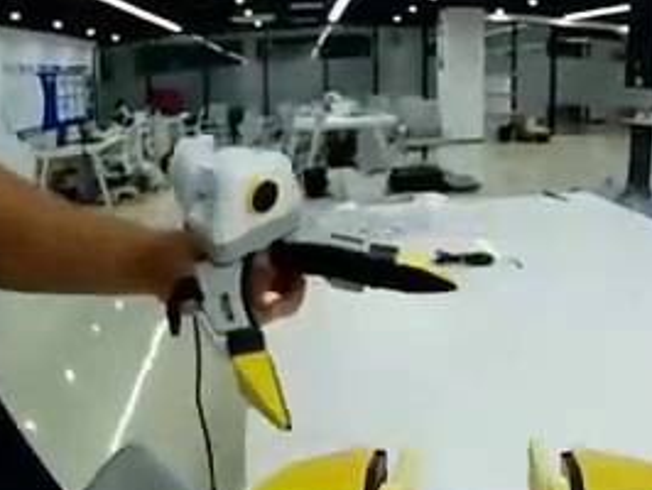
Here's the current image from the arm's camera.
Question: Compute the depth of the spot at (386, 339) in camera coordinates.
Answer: Estimated at 35.3 in.

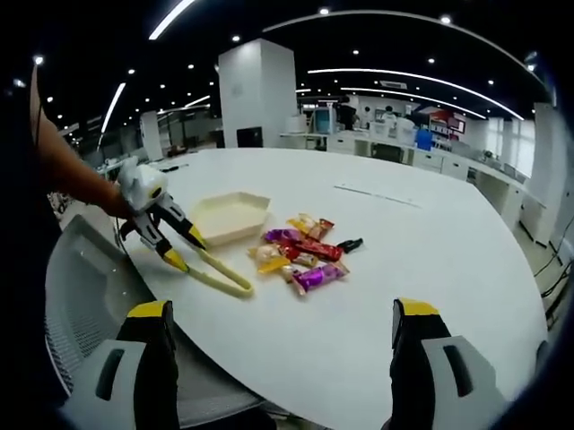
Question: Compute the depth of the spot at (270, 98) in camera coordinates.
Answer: Estimated at 104.1 in.

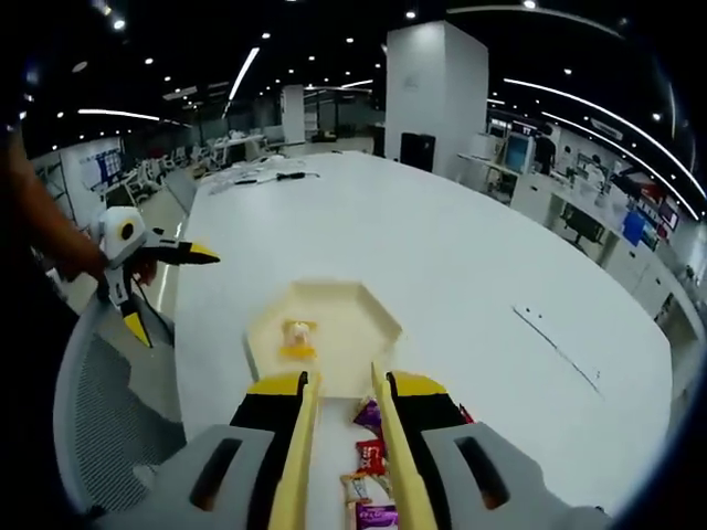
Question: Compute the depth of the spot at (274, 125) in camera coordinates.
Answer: Estimated at 199.6 in.

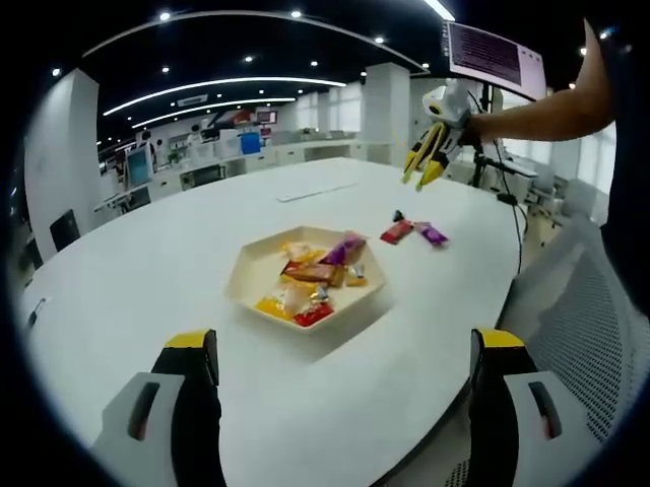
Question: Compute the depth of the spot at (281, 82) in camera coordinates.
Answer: Estimated at 190.5 in.

